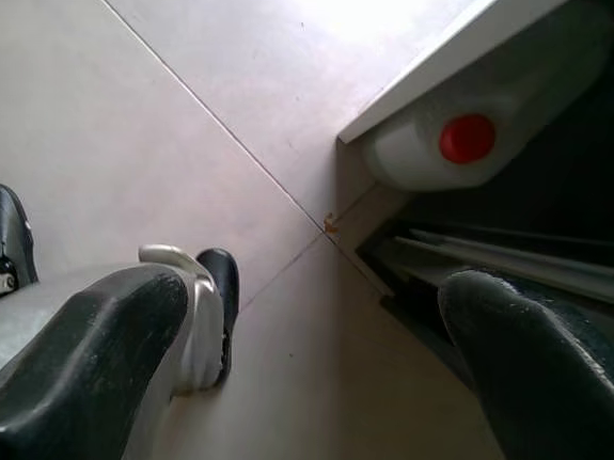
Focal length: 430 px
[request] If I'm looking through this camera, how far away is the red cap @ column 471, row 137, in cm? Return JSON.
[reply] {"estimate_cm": 37.3}
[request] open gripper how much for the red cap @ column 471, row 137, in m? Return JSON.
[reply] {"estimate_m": 0.047}
